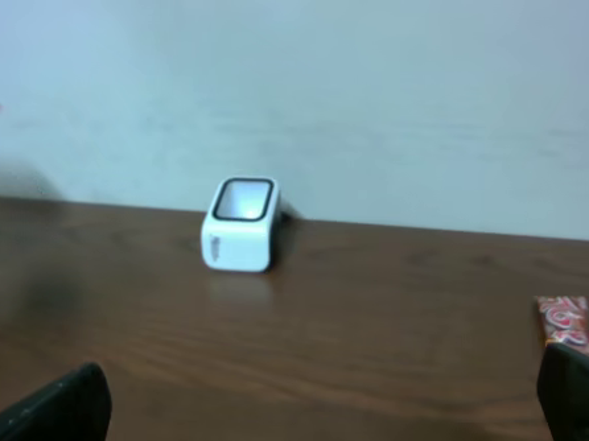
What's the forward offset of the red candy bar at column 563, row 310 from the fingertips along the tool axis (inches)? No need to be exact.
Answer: 11
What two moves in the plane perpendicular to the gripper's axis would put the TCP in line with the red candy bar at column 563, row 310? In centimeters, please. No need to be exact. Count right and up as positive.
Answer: [25, -18]
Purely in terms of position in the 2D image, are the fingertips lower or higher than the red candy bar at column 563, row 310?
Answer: lower
